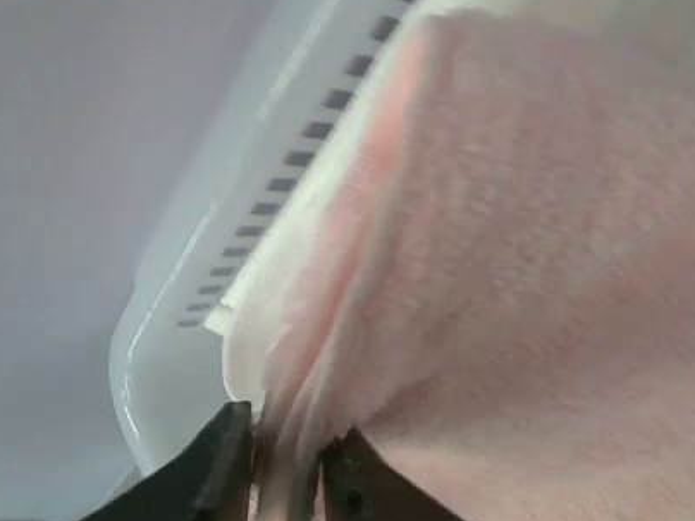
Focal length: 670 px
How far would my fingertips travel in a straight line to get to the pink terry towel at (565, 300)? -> 6.4 cm.
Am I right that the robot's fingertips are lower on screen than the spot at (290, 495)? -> No.
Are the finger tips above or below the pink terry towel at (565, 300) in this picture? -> Below.
